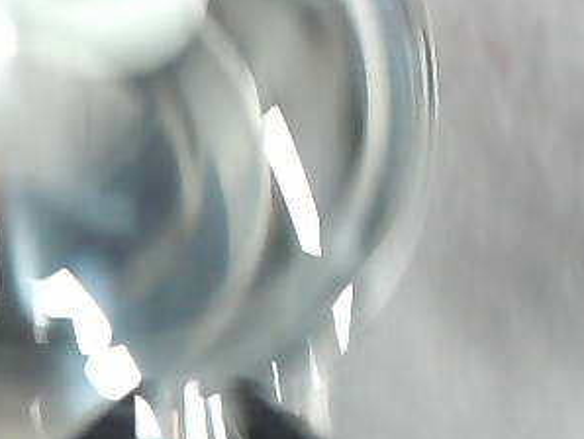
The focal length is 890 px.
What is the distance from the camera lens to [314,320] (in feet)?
0.87

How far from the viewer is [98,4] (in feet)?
0.73

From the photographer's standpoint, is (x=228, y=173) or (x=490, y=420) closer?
(x=228, y=173)

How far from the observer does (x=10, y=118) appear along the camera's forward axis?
31.2cm

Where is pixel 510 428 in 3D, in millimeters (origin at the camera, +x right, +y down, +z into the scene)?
(100, 97, 426)

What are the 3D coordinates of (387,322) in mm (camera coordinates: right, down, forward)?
(44, 48, 425)

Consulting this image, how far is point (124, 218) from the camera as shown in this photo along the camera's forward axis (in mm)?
334

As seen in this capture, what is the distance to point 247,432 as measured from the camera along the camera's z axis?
11.3cm

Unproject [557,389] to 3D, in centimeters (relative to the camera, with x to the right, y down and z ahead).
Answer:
(12.6, 8.1, 44.4)

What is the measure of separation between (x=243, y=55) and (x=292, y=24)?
0.03m

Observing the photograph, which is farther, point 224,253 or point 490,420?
point 490,420

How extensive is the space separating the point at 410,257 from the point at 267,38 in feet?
0.47

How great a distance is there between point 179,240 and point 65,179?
4.9 centimetres

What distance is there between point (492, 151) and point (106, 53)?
0.29 meters

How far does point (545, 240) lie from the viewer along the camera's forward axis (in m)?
0.48

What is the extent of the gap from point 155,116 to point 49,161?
5.1cm

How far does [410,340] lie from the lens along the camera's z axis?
42.5 cm

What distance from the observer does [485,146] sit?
1.597 feet

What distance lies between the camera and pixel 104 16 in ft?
0.74

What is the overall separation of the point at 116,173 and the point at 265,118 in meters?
0.07
